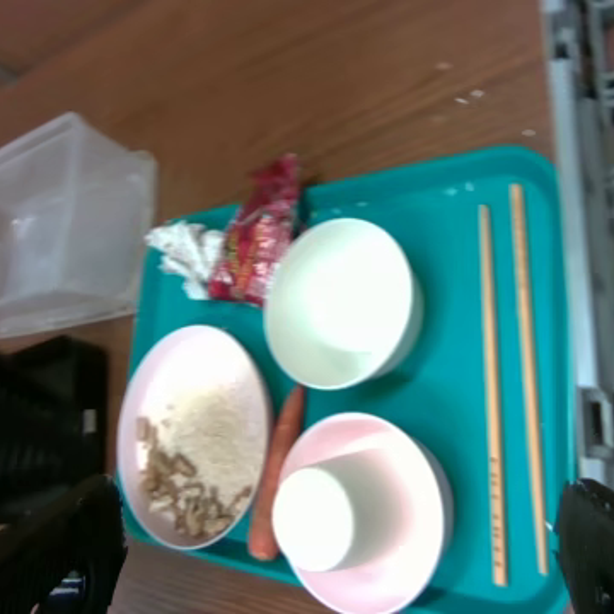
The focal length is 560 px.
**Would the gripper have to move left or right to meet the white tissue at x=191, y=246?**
I'm going with left.

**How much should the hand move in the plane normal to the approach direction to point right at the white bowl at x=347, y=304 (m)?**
The sideways and vertical offset from the gripper's axis to the white bowl at x=347, y=304 is 0.003m to the right and 0.100m down.

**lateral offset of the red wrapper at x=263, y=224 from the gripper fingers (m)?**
About 0.067m to the left, I think.

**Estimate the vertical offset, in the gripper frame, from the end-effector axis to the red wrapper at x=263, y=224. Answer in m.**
The up/down offset of the red wrapper at x=263, y=224 from the tool axis, in the gripper's own frame, is 0.062m down.

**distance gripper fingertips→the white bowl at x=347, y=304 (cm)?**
Something like 32.1cm.

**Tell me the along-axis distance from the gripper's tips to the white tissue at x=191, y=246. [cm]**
Approx. 39.7cm.

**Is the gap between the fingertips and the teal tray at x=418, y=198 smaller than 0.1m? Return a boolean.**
false

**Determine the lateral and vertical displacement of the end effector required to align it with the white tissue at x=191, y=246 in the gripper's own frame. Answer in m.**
It's 0.134m to the left and 0.086m down in the gripper's frame.

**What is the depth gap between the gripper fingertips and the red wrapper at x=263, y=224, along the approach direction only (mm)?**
Approximately 382mm.

